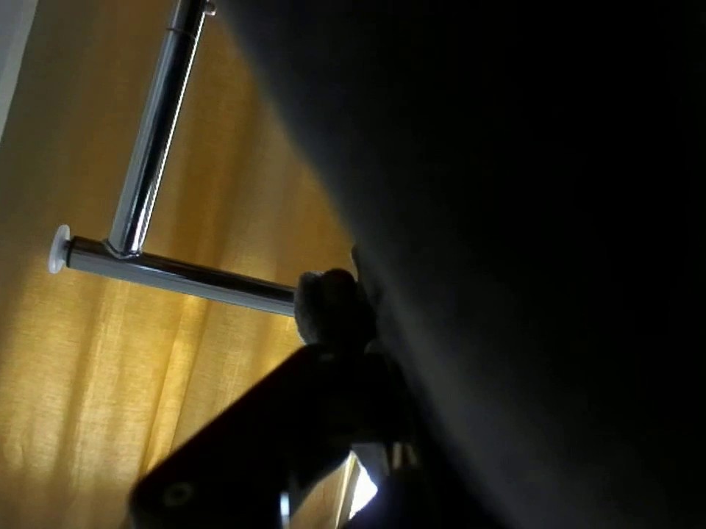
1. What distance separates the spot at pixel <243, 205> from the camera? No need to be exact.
47 in
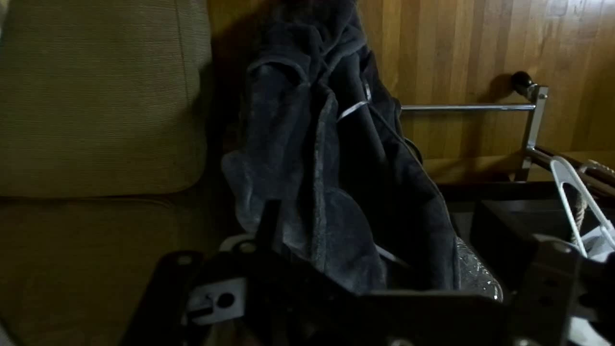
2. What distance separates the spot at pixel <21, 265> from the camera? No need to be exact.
28 in
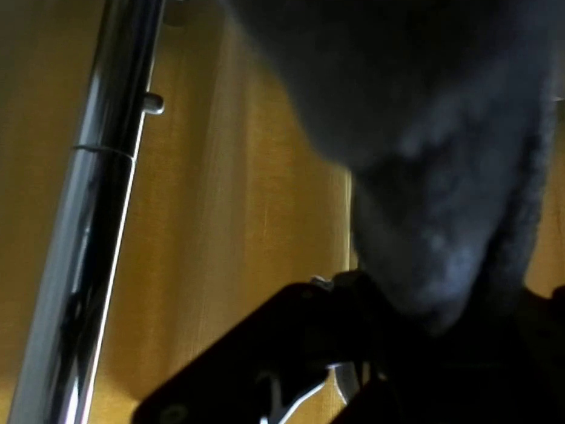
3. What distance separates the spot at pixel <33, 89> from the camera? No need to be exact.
40 in
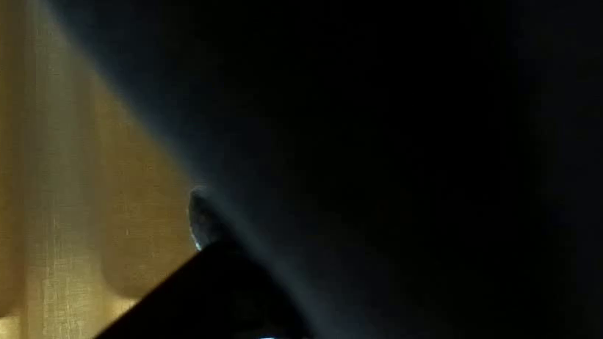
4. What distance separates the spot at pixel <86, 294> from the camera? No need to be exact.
36 in
